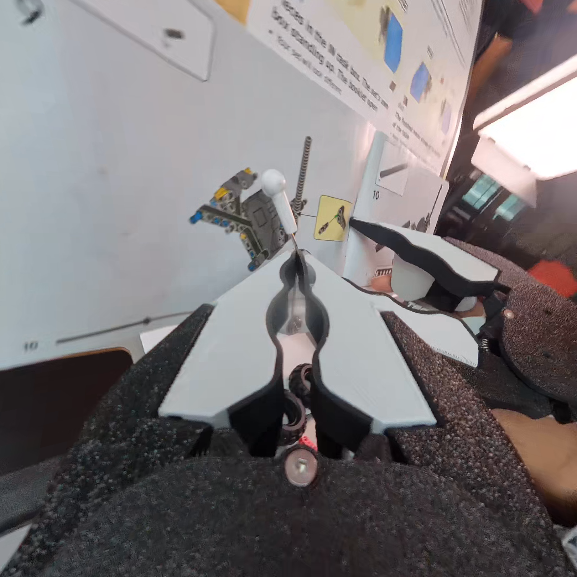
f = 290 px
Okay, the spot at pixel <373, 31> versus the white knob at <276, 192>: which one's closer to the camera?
The white knob at <276, 192>.
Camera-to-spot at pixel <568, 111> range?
Roughly 0.410 m.
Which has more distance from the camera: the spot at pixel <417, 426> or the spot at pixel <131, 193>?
The spot at pixel <131, 193>.
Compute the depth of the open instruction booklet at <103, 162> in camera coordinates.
Roughly 0.097 m.
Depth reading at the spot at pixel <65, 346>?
Roughly 0.104 m.
